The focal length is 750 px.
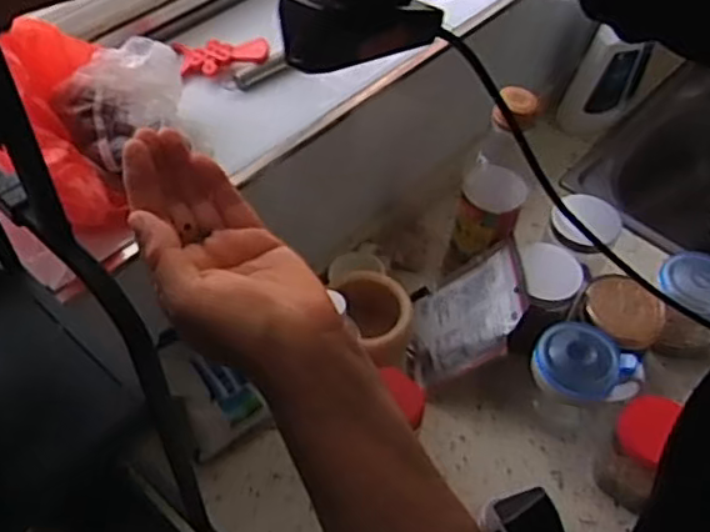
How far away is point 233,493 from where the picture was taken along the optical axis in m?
0.73

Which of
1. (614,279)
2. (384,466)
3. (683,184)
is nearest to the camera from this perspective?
(384,466)

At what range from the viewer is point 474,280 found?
2.704 ft

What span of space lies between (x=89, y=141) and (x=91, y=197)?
0.06 m

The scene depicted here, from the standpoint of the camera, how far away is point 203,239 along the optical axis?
409 millimetres

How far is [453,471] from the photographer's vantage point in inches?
30.17

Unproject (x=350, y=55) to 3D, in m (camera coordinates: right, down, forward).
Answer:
(-0.002, -0.089, 0.315)

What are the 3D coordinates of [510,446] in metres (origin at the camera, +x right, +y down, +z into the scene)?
(0.162, 0.188, 0.780)

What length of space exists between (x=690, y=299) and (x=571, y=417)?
183 millimetres

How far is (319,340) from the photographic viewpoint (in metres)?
0.37

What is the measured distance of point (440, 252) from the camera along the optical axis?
938 millimetres

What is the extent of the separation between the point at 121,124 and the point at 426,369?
407 mm

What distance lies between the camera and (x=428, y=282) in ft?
3.03

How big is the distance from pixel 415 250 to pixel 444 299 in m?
0.12

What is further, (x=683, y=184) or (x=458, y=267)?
(x=683, y=184)

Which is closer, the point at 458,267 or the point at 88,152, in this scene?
the point at 88,152

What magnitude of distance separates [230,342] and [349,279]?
0.42 m

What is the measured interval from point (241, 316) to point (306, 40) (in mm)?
132

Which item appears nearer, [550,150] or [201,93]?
[201,93]

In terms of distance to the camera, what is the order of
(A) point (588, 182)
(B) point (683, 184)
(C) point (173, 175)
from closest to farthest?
(C) point (173, 175) < (A) point (588, 182) < (B) point (683, 184)

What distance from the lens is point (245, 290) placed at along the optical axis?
36.6 centimetres

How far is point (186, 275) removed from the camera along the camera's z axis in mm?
367

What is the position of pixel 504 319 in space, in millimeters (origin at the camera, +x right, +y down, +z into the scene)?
(152, 54, 764)
